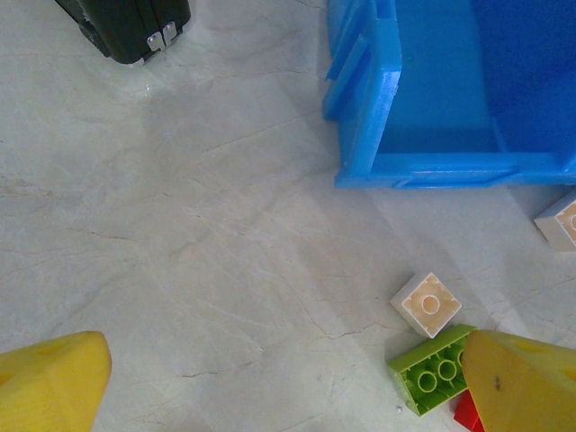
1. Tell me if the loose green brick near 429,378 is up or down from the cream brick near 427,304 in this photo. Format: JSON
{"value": "down"}
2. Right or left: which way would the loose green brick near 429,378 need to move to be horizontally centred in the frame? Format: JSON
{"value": "left"}
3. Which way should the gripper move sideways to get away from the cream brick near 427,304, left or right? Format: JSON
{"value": "left"}
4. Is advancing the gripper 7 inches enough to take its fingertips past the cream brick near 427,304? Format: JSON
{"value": true}
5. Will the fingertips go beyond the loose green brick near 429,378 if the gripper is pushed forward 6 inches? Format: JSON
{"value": true}
